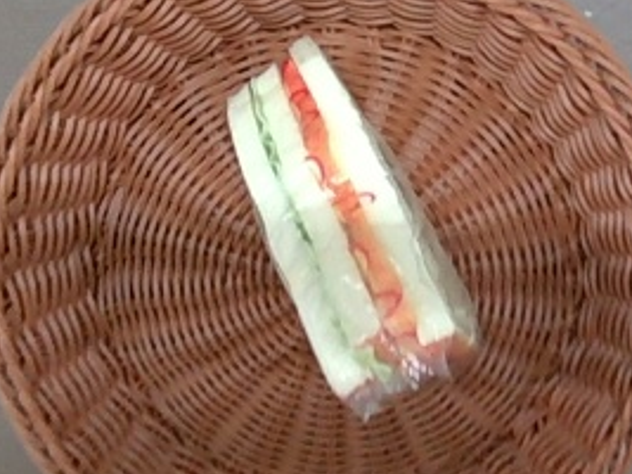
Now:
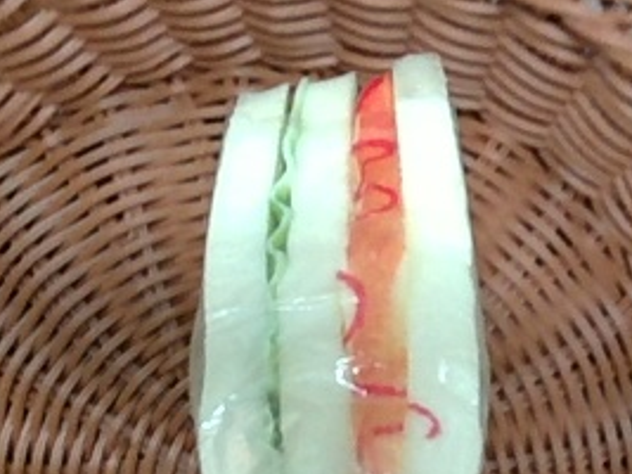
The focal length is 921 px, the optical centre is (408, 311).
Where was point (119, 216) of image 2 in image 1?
[205, 138]
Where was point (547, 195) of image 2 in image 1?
[444, 61]
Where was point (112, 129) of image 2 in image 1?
[188, 90]
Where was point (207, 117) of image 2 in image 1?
[239, 69]
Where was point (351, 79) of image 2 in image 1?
[309, 32]
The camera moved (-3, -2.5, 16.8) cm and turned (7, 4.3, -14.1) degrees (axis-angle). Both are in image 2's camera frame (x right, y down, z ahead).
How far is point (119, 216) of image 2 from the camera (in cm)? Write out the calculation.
In image 1: (205, 138)
Lens distortion: small
Corrected for the turn = (205, 138) rotated by (-7, -4.3, 14.1) degrees = (171, 197)
Shift in x = 171 - 119 = 52 px
Pixels from centre = 171 - 408 = -237 px
Depth = (focal length * move right - pixels from centre * move ahead) / shift = (921 * (-3) - (-237) * 16.8) / 52 = (-2763 - (-3981.6)) / 52 = 1218.6 / 52 = 23.4 cm
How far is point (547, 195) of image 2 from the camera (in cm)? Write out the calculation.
In image 1: (444, 61)
Lens distortion: small
Corrected for the turn = (444, 61) rotated by (-7, -4.3, 14.1) degrees = (420, 185)
Shift in x = 420 - 547 = -127 px
Pixels from centre = 420 - 408 = 12 px
Depth = (focal length * move right - pixels from centre * move ahead) / shift = (921 * (-3) - 12 * 16.8) / (-127) = (-2763 - 201.6) / (-127) = -2964.6 / (-127) = 23.3 cm
